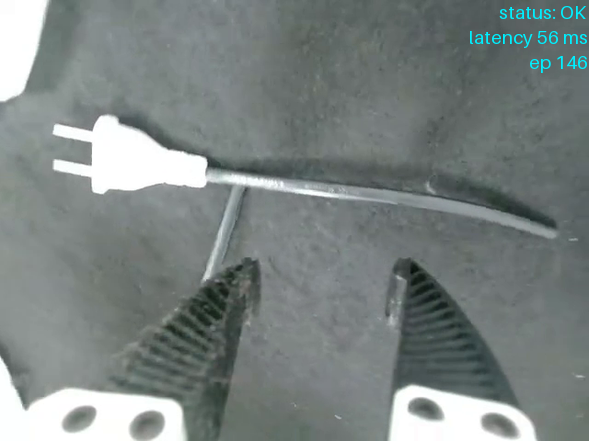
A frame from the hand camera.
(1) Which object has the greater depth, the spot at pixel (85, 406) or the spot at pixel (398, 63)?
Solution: The spot at pixel (398, 63)
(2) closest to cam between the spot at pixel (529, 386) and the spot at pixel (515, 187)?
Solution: The spot at pixel (515, 187)
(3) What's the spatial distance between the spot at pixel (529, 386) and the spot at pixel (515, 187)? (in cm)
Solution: 9.8 centimeters
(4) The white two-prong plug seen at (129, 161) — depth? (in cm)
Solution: 15.2 centimeters
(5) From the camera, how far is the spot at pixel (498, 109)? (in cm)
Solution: 13.9 centimeters
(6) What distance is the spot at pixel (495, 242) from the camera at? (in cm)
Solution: 15.9 centimeters
